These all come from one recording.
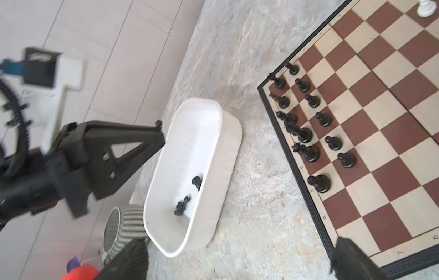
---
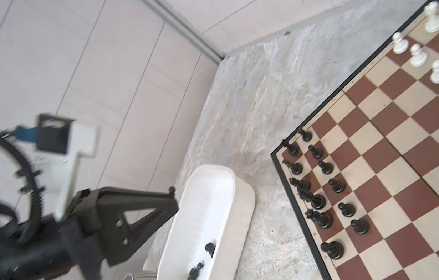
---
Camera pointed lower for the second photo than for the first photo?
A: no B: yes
A
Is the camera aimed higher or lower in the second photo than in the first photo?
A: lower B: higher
B
